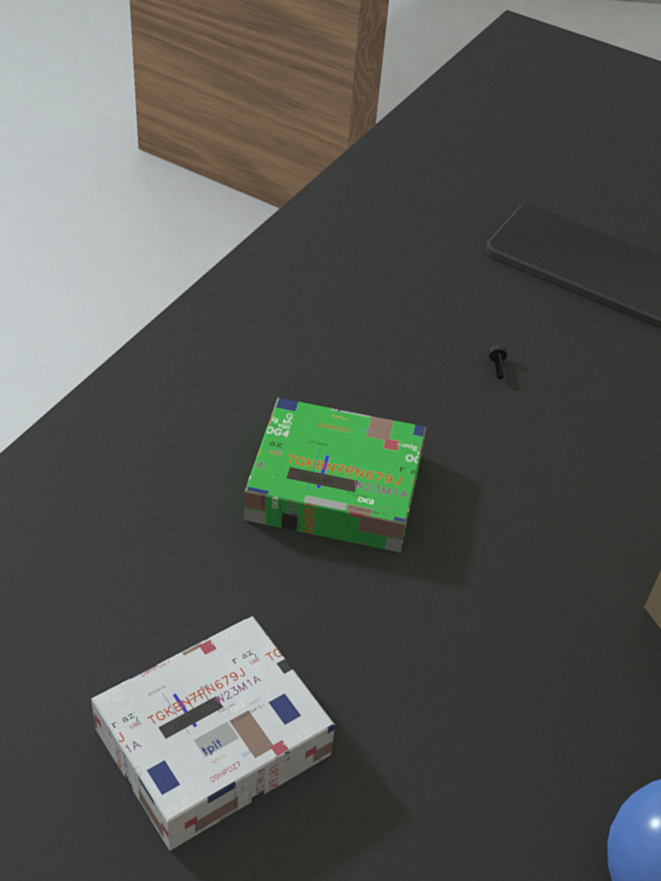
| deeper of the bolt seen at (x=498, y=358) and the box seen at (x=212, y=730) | bolt |
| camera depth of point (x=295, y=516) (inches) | 25.4 |
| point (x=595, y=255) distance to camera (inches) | 32.9 |
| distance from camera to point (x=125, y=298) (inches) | 79.8 |
